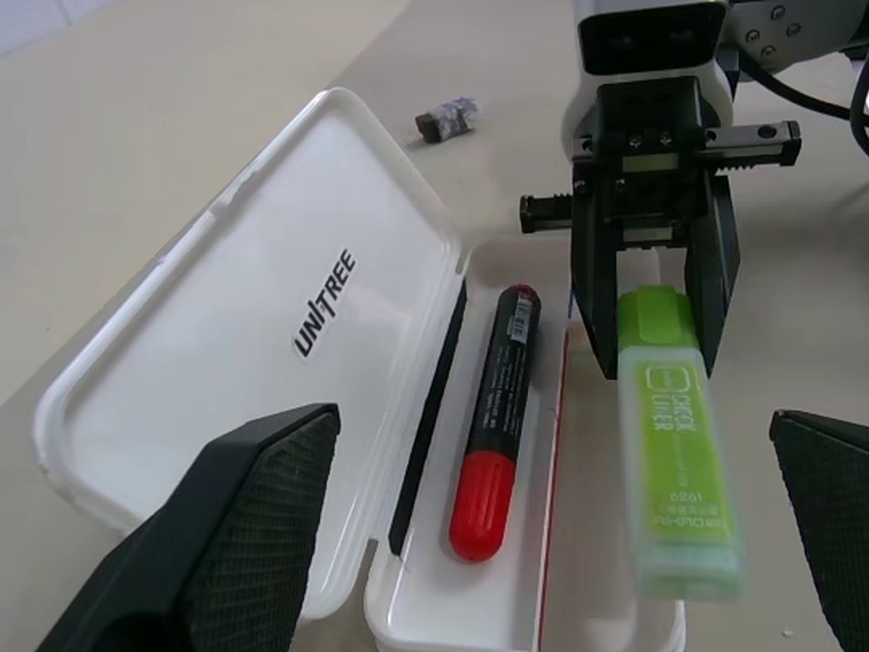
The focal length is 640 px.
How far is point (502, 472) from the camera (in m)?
0.21
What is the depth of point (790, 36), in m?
0.25
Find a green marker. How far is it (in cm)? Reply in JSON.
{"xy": [679, 458], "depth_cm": 15.3}
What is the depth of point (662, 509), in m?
0.14
